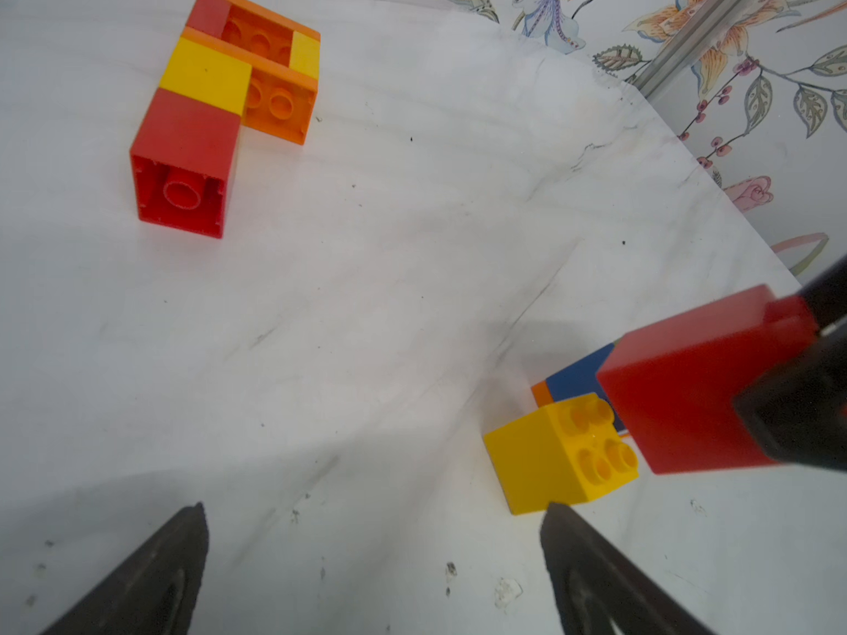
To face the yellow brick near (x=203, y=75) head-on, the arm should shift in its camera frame up.
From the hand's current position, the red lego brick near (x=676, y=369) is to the right.
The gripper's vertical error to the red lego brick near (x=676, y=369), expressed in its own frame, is 1.6 in up.
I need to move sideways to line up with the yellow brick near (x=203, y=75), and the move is 2.9 in to the left.
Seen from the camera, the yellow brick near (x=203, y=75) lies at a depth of 6.2 in.
